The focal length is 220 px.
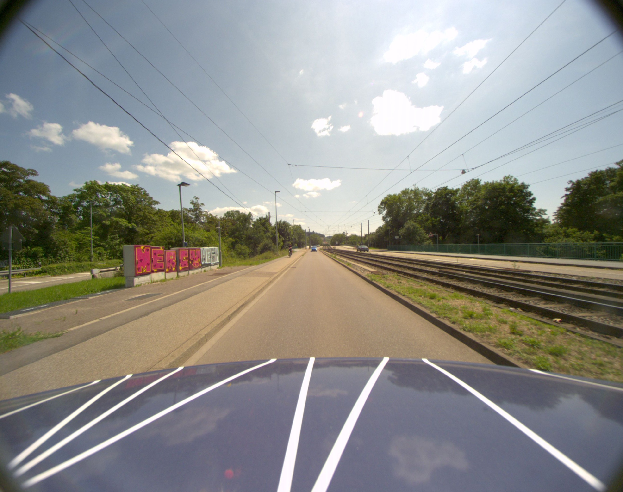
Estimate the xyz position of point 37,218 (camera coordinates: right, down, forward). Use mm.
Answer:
(-25337, -2756, 20172)

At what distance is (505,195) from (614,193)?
48.8 feet

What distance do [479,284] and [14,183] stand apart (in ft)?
112

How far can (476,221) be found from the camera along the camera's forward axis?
46.5 m

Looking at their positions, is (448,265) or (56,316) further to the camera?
(448,265)

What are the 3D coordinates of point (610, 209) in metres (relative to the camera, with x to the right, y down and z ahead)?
(50.30, -6.54, 37.00)

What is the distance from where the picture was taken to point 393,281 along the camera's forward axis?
8.89 m

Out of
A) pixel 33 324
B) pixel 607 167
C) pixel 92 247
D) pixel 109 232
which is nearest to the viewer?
pixel 33 324

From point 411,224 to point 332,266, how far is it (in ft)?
127

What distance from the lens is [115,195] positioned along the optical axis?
3522 centimetres

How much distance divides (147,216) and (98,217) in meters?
6.89

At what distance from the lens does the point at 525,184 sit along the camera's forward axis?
4245cm

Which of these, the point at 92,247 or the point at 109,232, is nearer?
the point at 92,247

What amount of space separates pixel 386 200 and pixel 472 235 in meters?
22.2

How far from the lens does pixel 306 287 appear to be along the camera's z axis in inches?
353

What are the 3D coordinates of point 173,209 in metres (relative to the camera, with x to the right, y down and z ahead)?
(-38.56, -10.86, 60.55)

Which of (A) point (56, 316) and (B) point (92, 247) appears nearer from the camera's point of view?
(A) point (56, 316)

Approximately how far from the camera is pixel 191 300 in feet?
20.5

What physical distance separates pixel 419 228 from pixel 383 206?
16.3 m

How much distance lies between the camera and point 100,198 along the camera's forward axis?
31.6 m

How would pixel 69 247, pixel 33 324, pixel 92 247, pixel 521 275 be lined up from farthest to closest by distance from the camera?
pixel 92 247, pixel 69 247, pixel 521 275, pixel 33 324

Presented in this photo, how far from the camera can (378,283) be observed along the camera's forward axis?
8.15 m

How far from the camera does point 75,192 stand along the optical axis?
100 feet
